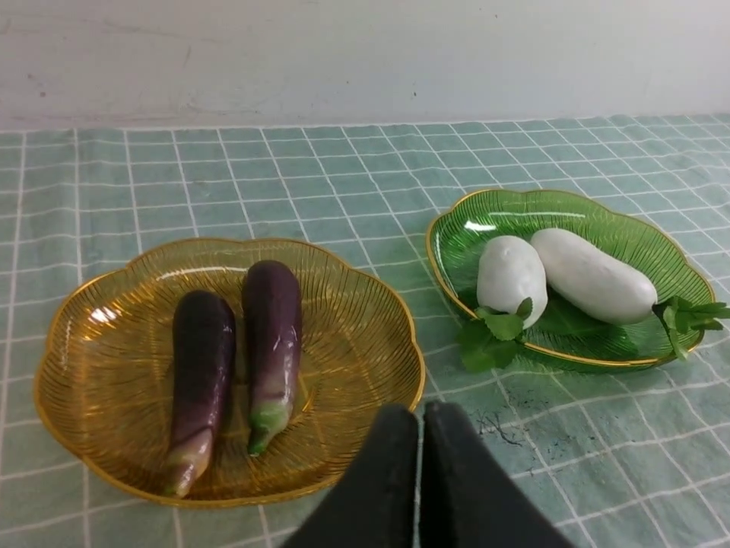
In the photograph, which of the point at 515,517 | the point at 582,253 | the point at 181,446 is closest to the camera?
the point at 515,517

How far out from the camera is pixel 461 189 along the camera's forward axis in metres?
0.744

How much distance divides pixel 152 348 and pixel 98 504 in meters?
0.123

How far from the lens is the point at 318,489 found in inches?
15.76

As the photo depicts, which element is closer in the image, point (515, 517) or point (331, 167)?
point (515, 517)

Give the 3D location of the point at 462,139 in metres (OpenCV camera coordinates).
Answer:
(0.120, -0.165, 0.839)

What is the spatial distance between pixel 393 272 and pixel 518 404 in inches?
6.81

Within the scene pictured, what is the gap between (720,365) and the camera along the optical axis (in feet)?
1.848

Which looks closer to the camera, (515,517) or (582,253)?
(515,517)

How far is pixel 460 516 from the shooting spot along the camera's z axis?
0.080 metres

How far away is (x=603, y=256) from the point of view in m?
0.577

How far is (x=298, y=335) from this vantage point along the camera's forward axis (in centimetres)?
48.3

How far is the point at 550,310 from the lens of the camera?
59.1 cm

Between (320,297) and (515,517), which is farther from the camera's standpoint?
(320,297)

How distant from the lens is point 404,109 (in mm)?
857

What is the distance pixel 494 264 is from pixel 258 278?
18.6 cm

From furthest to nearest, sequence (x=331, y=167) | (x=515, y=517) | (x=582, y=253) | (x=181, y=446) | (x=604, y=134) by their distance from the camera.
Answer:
(x=604, y=134) → (x=331, y=167) → (x=582, y=253) → (x=181, y=446) → (x=515, y=517)

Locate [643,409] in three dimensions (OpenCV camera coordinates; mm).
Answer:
(212, 103, 512)

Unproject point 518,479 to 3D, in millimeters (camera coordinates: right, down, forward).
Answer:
(102, 136, 450)

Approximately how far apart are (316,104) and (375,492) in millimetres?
772

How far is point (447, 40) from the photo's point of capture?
2.668ft

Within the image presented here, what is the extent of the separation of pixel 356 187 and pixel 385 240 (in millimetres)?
98

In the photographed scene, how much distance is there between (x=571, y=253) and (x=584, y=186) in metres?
0.230
